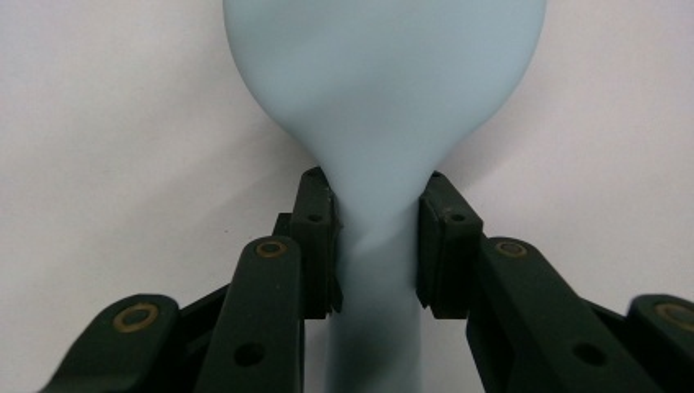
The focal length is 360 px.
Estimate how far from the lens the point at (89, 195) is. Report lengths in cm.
I'd estimate 11.7 centimetres.
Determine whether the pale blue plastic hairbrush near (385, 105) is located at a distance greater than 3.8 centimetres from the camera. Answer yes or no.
Yes.
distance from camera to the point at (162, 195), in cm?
It's roughly 11.7 centimetres from the lens.
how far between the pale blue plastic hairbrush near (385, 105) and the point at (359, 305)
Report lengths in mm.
It's about 46 millimetres.
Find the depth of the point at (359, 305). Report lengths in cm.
8.5 centimetres.
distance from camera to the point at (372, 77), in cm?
About 6.9 centimetres.
